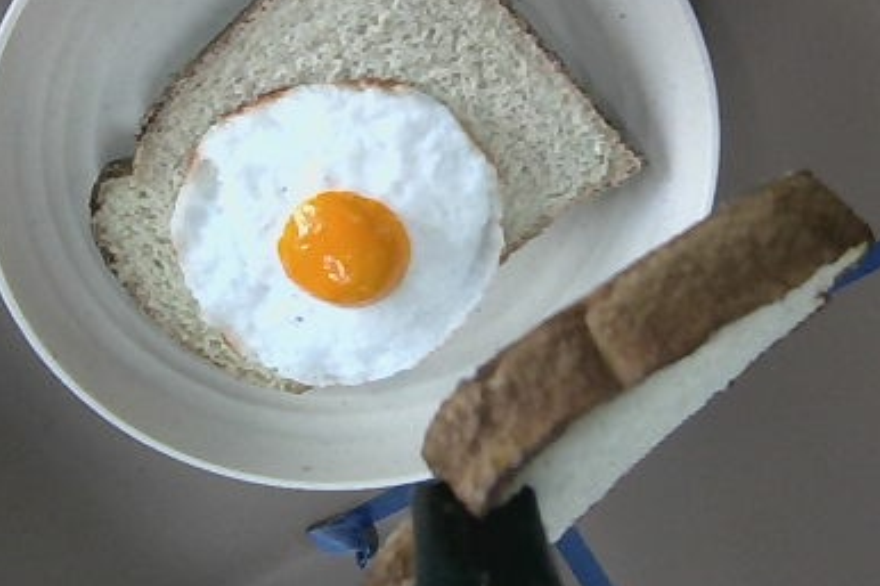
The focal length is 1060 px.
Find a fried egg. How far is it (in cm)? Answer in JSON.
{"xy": [343, 247], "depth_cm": 28.2}
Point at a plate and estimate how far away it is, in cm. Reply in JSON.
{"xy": [62, 80], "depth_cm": 27.2}
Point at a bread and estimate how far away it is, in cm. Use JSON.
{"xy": [664, 352], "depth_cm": 15.3}
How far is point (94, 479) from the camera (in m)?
0.346
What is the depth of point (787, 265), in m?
0.160
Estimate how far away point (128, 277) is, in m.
0.297
